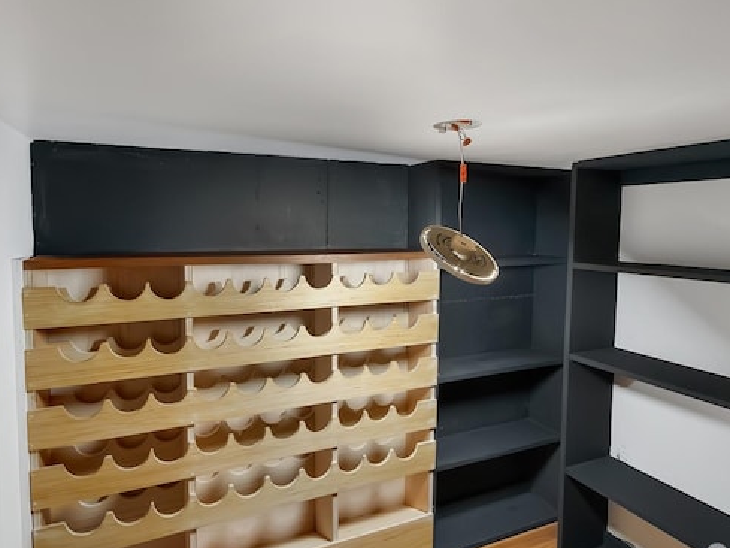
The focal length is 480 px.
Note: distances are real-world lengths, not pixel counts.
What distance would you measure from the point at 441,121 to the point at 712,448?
1588 millimetres

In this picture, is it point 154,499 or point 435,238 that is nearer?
point 435,238

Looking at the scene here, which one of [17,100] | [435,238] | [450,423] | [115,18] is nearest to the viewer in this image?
[115,18]

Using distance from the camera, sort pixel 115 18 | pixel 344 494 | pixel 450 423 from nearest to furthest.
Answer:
pixel 115 18 → pixel 344 494 → pixel 450 423

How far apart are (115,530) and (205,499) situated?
12.6 inches

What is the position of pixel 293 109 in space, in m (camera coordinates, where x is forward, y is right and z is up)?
(1.09, -0.17, 0.38)

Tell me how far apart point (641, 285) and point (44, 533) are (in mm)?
2317

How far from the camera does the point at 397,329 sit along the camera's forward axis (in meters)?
1.86

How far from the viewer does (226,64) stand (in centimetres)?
76

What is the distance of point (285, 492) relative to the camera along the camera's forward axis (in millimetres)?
1733

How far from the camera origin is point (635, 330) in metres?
2.07

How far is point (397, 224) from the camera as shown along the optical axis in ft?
6.98

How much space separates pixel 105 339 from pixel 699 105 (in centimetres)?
176

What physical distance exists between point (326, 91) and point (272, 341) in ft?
3.14

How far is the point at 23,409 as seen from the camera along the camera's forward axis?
4.30 ft

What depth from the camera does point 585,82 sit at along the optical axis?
2.86 ft

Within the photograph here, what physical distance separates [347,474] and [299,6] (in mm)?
1673

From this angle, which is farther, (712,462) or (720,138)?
(712,462)

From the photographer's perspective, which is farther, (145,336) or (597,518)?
(597,518)

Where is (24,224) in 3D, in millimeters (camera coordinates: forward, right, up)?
(1384, -1035, 150)

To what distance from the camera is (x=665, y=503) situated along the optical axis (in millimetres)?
1808

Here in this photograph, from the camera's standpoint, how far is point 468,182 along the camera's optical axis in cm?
226

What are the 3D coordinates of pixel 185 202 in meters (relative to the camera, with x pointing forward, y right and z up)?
(1.70, -0.66, 0.26)
